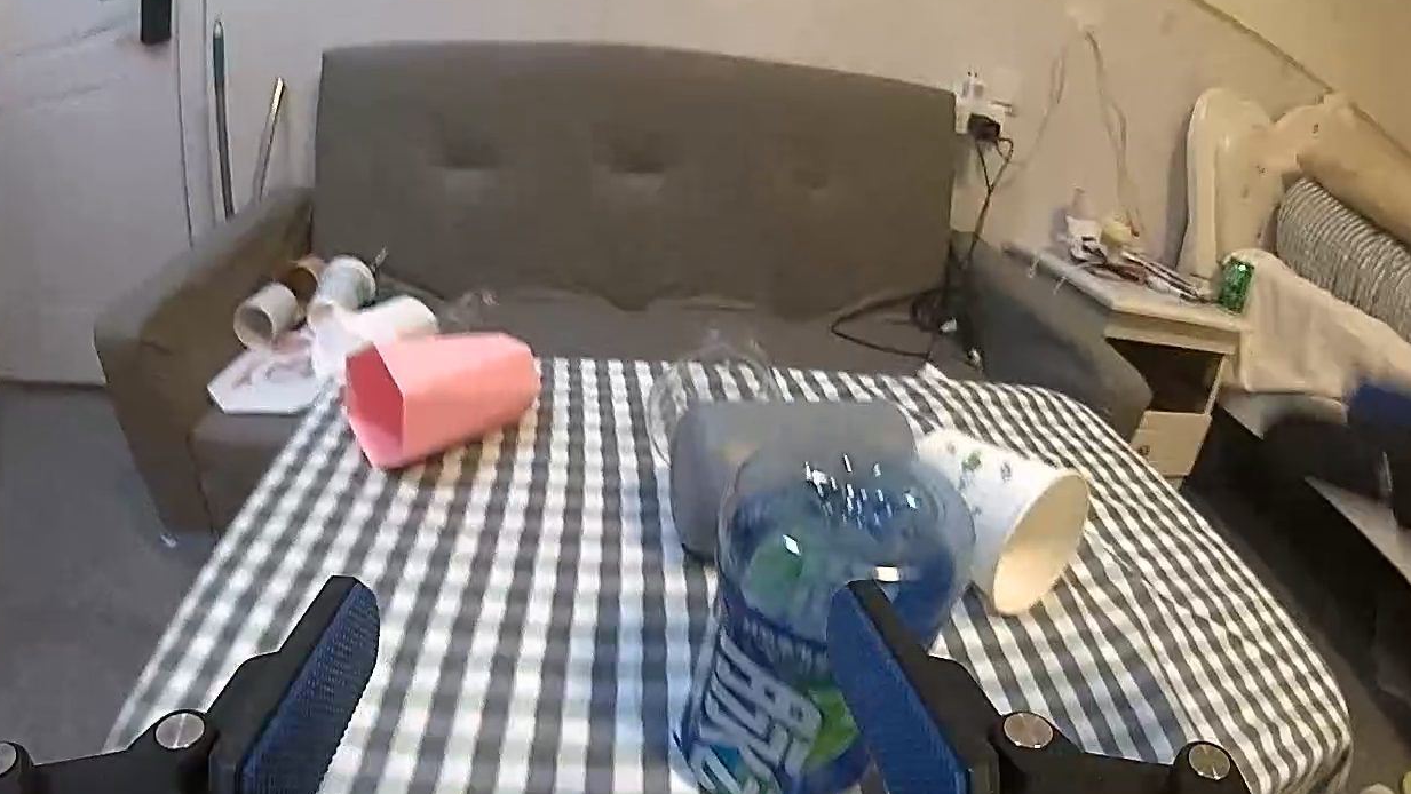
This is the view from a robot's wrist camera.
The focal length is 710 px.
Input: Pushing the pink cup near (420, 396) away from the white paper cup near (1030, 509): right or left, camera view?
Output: left
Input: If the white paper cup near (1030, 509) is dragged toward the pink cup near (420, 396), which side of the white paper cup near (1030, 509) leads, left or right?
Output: left
